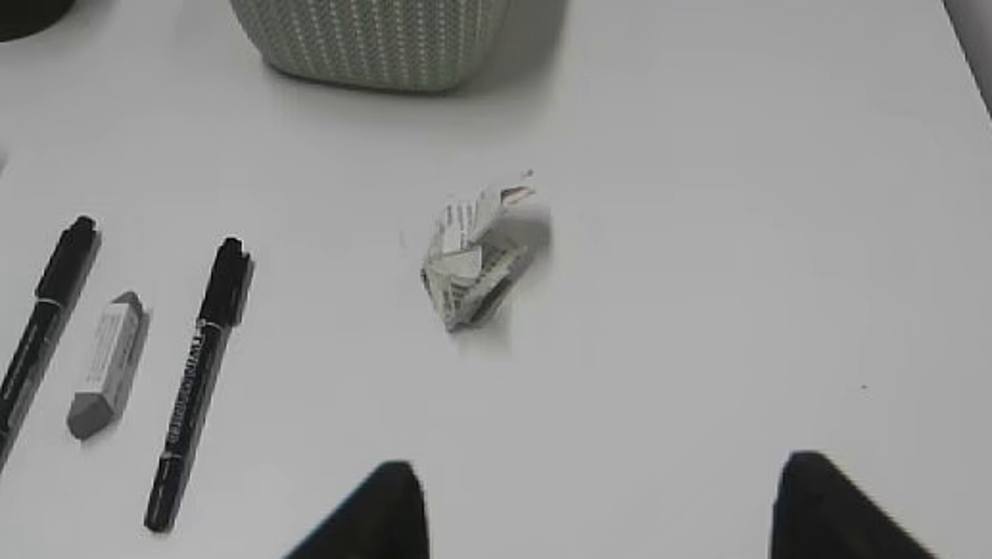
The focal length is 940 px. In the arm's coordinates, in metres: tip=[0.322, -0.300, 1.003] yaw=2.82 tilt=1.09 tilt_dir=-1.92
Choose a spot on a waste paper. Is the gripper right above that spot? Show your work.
Waste paper: at (472, 258)
Spot straight below the gripper: below the image
Offset right in the image ≈ -0.043 m
Offset up in the image ≈ 0.237 m
Image right, in the arm's axes = (cos(yaw), sin(yaw)) = (cos(2.82), sin(2.82)) = (-0.949, 0.316)
Image up, in the arm's axes = (-sin(yaw), cos(yaw)) = (-0.316, -0.949)
Move = offset right · image right + offset up · image up = -0.043 · (-0.949, 0.316) + 0.237 · (-0.316, -0.949) = (-0.034, -0.239) m
Goal = tip + move = (0.322, -0.300) + (-0.034, -0.239) = (0.288, -0.539) m
Length of the move = √((-0.034)² + (-0.239)²) = 0.241 m
Lined up (within 0.02 m)? 0.241 ≥ 0.02, so no
